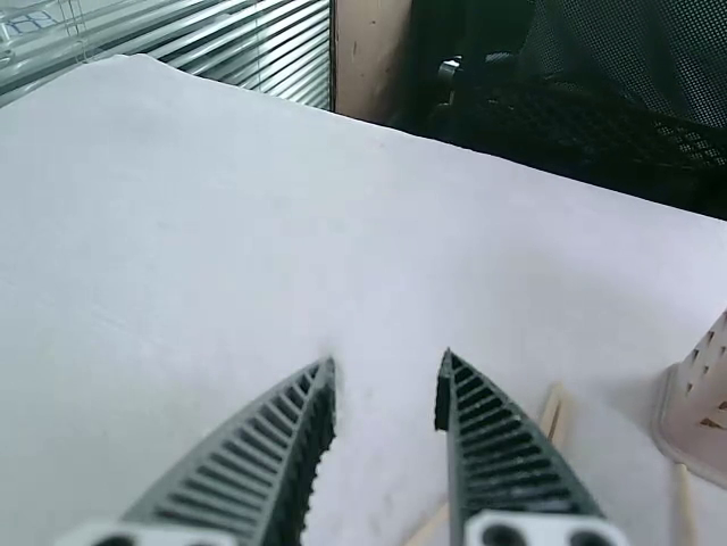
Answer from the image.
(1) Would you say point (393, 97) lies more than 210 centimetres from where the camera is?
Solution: No
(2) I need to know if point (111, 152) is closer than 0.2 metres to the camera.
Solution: No
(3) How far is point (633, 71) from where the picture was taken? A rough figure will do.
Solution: Approx. 0.66 metres
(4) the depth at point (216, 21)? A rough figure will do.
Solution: Approx. 0.72 metres
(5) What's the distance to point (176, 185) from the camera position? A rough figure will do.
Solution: Approx. 0.41 metres
